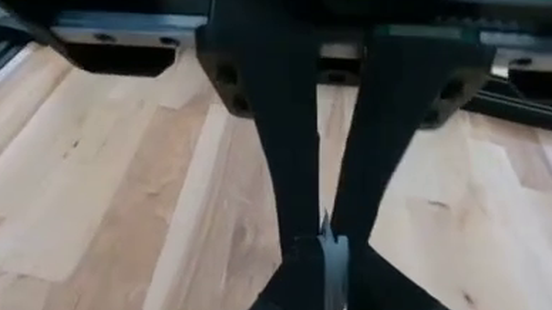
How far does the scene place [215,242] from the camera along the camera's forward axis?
1.023 feet

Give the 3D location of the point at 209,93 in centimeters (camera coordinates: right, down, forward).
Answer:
(-6.2, -5.8, 44.4)

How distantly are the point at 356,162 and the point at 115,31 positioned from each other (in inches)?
3.10

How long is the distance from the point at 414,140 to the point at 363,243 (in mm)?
373

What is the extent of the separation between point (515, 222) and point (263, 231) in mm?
227

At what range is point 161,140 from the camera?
0.379 meters

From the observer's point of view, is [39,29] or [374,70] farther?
[39,29]

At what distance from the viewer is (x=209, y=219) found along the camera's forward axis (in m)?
0.326

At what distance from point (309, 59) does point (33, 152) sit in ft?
0.969

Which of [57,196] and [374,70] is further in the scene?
[57,196]

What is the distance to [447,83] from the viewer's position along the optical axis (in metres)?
0.118

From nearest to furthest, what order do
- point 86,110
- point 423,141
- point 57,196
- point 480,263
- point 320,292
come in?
point 320,292, point 57,196, point 480,263, point 86,110, point 423,141

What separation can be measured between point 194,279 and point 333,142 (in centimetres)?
19.5

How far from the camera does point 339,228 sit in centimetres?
11.4

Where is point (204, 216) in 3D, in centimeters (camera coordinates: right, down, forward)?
(-5.1, 4.4, 32.8)

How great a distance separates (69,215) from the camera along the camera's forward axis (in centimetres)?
30.5

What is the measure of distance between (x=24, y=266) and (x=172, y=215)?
0.310 ft

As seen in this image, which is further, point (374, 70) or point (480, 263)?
point (480, 263)

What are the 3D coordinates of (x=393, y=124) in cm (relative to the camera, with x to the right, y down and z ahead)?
(2.9, -0.7, 11.3)

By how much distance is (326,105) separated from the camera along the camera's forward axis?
1.535 feet

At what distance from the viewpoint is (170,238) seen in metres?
0.308

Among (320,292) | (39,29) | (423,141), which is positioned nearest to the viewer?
(320,292)

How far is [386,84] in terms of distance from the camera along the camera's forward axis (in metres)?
0.111
